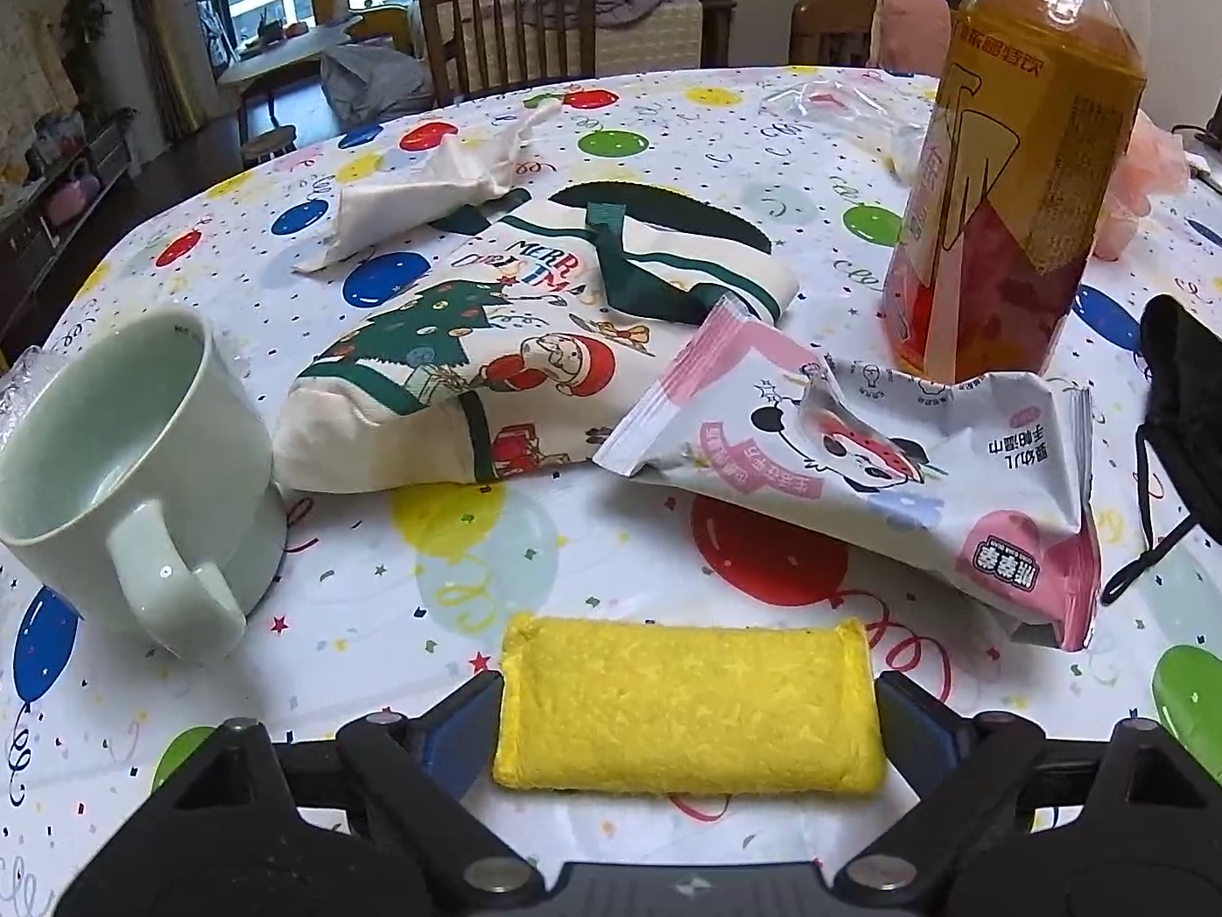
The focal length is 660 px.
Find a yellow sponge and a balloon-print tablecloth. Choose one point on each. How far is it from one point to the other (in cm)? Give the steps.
Yellow sponge: pixel (687, 712), depth ≈ 13.5 cm
Balloon-print tablecloth: pixel (557, 553), depth ≈ 18.1 cm
Gap in the image plane ≈ 4.8 cm
Depth gap = 18.1 − 13.5 = 4.6 cm
Distance = √(gap in the image plane² + depth gap²) = √(4.8² + 4.6²) = 6.6 cm
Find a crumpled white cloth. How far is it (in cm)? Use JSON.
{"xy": [417, 195], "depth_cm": 25.7}
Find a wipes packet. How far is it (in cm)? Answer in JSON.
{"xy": [872, 465], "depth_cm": 16.1}
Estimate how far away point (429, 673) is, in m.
0.157
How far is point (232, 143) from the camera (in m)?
2.416
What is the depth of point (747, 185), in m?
0.321
